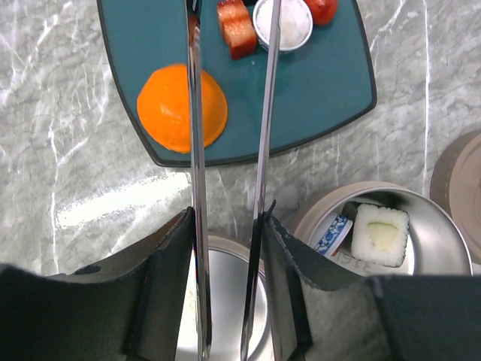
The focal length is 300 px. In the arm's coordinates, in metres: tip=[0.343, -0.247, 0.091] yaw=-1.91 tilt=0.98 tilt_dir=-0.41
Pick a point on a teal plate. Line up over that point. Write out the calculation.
Teal plate: pixel (325, 80)
Spot straight below the gripper: (222, 214)
Offset right in the picture: about 0.075 m
Offset up in the picture: about 0.102 m
Picture right, in the arm's axes = (cos(yaw), sin(yaw)) = (cos(-1.91), sin(-1.91)) = (-0.333, -0.943)
Picture up, in the arm's axes = (-sin(yaw), cos(yaw)) = (0.943, -0.333)
Move = offset right * picture right + offset up * picture up = 0.075 * (-0.333, -0.943) + 0.102 * (0.943, -0.333) = (0.071, -0.105) m
Goal = tip + move = (0.343, -0.247) + (0.071, -0.105) = (0.414, -0.352) m
Distance to move = sqrt(0.071^2 + (-0.105)^2) = 0.127 m
Lined up before the move (within 0.02 m)? 0.127 >= 0.02, so no
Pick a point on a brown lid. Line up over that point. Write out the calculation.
Brown lid: pixel (456, 174)
Spot straight below the gripper: (222, 214)
Offset right in the picture: about 0.178 m
Offset up in the picture: about 0.032 m
Picture right, in the arm's axes = (cos(yaw), sin(yaw)) = (cos(-1.91), sin(-1.91)) = (-0.333, -0.943)
Picture up, in the arm's axes = (-sin(yaw), cos(yaw)) = (0.943, -0.333)
Move = offset right * picture right + offset up * picture up = 0.178 * (-0.333, -0.943) + 0.032 * (0.943, -0.333) = (-0.029, -0.179) m
Goal = tip + move = (0.343, -0.247) + (-0.029, -0.179) = (0.314, -0.426) m
Distance to move = sqrt((-0.029)^2 + (-0.179)^2) = 0.181 m
Lined up before the move (within 0.02 m)? 0.181 >= 0.02, so no
